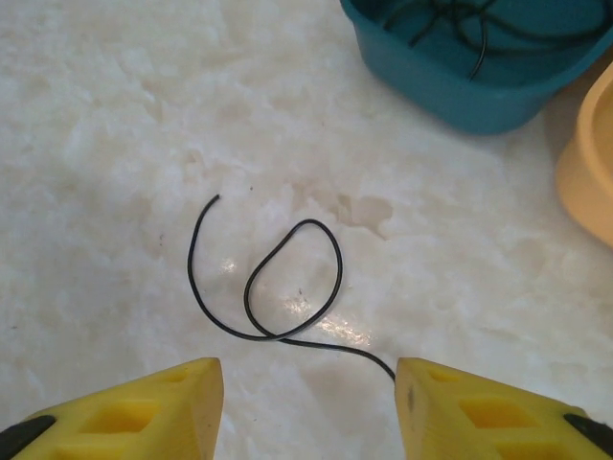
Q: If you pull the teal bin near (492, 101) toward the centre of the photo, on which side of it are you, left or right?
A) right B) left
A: B) left
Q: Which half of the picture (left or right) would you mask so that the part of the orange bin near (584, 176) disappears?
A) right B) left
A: A) right
